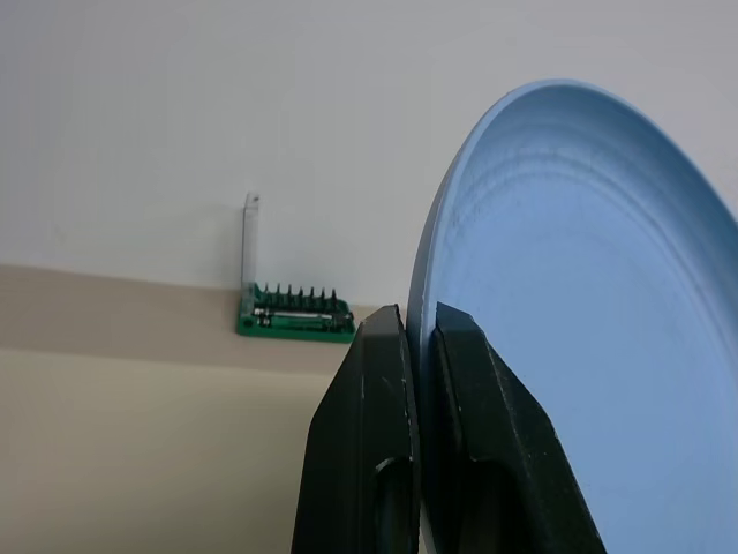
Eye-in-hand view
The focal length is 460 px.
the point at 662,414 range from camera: 16.5 cm
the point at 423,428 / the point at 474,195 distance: 7.9 cm
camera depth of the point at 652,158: 18.2 cm
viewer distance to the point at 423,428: 7.4 cm
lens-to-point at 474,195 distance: 13.3 cm
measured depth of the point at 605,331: 15.9 cm
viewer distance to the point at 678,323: 18.7 cm
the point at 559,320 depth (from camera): 14.6 cm
